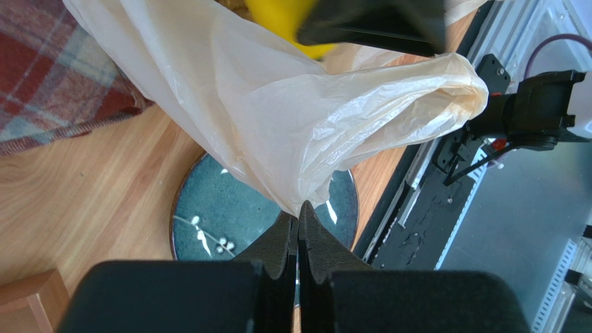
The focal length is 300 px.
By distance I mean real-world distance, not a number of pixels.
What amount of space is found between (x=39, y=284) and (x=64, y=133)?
0.404 feet

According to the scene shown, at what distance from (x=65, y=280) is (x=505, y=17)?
0.675m

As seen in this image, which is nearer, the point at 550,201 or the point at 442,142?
the point at 442,142

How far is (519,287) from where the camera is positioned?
1.890ft

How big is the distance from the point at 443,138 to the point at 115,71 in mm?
417

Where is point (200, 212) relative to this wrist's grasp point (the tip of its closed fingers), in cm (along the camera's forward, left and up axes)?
(14.7, 9.8, -2.3)

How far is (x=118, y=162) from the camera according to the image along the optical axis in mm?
275

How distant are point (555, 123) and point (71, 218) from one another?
1.633 ft

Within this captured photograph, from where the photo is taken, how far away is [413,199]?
1.424 ft

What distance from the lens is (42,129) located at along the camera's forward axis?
21.8 cm

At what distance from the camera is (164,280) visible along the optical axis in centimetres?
3.2

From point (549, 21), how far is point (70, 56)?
0.700 m

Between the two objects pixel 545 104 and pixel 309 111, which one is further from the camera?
pixel 545 104

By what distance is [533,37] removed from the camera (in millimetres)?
506

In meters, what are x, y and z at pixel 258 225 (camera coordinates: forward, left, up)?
(0.331, 0.046, -0.061)

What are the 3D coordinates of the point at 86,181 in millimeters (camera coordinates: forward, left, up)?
(267, 192, -11)

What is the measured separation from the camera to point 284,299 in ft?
0.155

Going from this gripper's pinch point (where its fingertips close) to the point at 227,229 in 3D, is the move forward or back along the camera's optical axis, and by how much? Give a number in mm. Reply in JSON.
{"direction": "forward", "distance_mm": 167}

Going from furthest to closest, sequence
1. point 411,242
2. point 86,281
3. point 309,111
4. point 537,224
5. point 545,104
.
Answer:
1. point 537,224
2. point 411,242
3. point 545,104
4. point 309,111
5. point 86,281

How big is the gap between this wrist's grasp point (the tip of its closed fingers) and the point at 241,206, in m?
0.183

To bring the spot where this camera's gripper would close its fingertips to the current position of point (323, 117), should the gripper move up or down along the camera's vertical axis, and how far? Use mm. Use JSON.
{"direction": "up", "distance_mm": 41}

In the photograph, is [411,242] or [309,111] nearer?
[309,111]

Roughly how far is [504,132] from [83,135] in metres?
0.486

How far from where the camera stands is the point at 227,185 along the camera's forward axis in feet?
1.012

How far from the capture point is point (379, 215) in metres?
0.433

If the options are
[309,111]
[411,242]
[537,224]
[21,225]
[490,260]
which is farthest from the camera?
[537,224]

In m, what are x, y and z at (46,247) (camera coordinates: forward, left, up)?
(0.260, 0.222, -0.069)
